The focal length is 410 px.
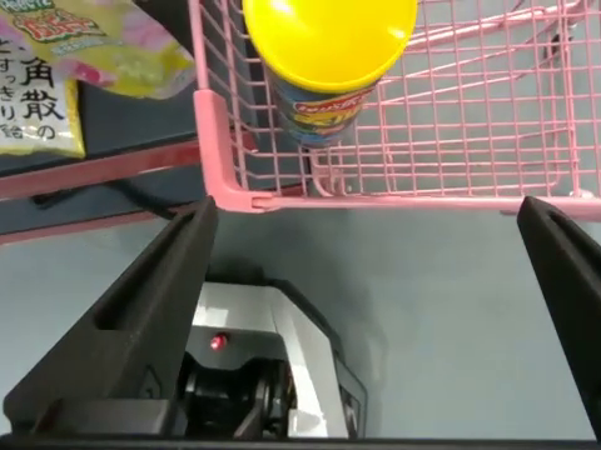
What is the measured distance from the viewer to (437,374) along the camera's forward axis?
3.327 ft

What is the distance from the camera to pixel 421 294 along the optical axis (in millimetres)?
992

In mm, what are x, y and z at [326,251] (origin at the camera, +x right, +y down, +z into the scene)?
(66, 69, 1021)

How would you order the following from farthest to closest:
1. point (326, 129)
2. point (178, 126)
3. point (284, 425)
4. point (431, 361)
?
point (431, 361), point (284, 425), point (178, 126), point (326, 129)

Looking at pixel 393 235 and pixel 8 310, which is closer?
pixel 393 235

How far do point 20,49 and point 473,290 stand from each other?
0.954 metres

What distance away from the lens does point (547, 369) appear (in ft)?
3.172

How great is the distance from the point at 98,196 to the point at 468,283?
909 mm

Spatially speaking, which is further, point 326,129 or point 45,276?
point 45,276

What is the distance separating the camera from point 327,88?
0.541 feet

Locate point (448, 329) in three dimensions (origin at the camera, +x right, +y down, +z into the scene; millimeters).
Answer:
(370, 262, 991)

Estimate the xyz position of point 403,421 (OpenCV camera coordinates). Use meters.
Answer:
(0.271, 0.518, 1.048)

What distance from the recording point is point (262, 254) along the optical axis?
104.7 centimetres

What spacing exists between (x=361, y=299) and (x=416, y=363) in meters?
0.217

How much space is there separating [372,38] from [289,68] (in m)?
0.034

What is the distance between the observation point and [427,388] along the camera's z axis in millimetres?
1024

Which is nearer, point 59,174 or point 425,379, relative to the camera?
point 59,174

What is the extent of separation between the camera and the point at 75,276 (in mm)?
1127

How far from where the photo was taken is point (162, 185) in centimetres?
96.8

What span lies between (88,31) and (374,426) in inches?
41.59

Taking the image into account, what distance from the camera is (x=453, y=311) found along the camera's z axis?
3.227ft

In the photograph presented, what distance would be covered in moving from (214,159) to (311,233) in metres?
0.764

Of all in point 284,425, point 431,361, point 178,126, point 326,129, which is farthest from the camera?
point 431,361
